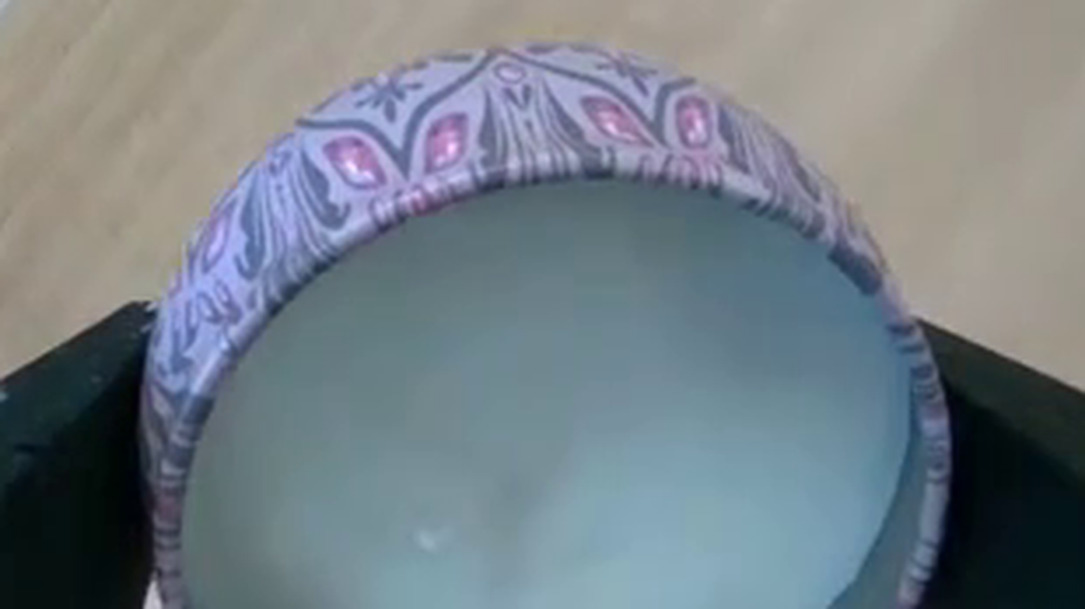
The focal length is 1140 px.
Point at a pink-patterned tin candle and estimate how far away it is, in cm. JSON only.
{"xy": [551, 425], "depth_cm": 8.7}
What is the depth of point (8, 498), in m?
0.070
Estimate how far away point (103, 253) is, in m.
0.148
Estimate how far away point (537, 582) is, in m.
0.092
